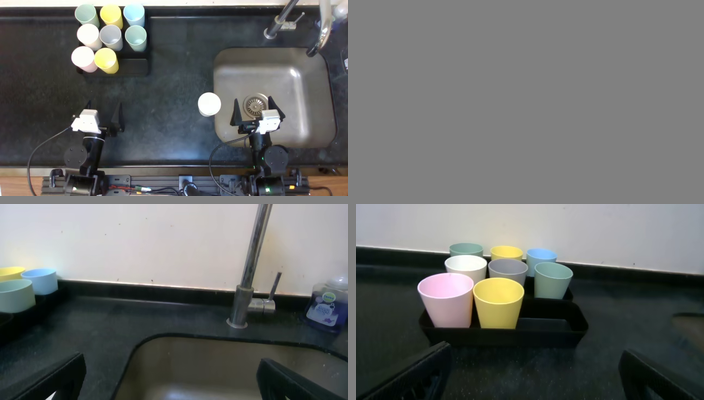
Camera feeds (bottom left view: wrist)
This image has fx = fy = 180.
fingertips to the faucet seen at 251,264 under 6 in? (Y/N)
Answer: N
